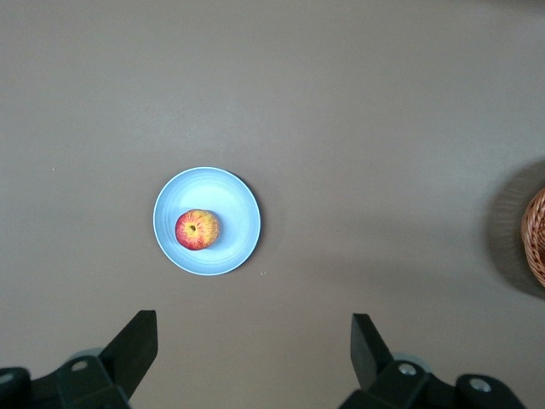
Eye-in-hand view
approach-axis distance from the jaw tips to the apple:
39.5 cm
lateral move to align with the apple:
12.1 cm left
